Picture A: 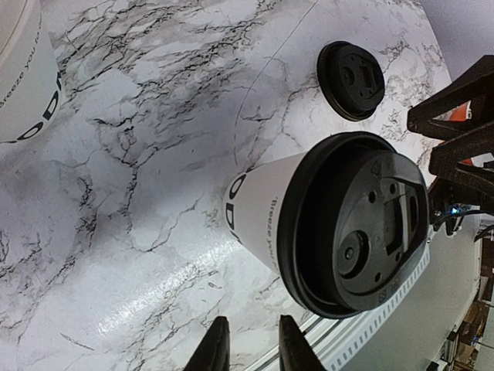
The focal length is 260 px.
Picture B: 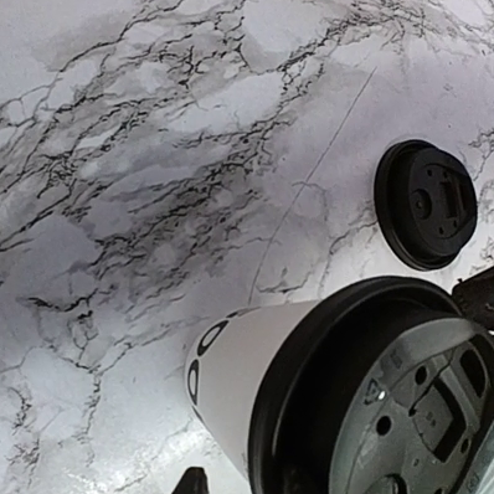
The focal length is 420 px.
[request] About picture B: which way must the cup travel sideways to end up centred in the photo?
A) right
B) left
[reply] B)
